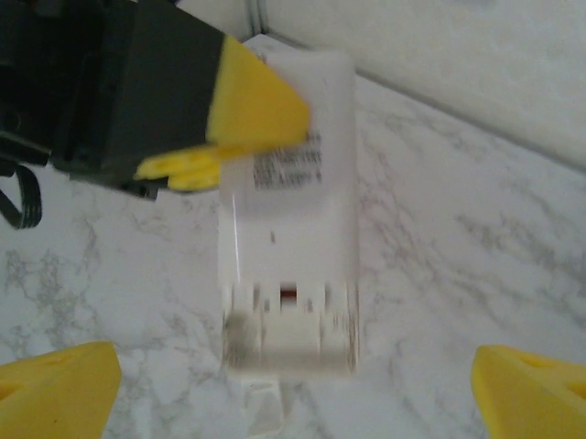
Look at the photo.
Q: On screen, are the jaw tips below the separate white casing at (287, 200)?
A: Yes.
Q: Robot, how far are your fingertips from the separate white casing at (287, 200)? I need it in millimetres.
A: 59mm, roughly.
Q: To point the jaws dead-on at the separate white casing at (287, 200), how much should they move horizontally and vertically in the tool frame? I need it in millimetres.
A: Move 3mm to the left and 23mm up.
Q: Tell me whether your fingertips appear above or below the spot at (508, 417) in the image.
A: In the image, the fingertips are above the spot at (508, 417).
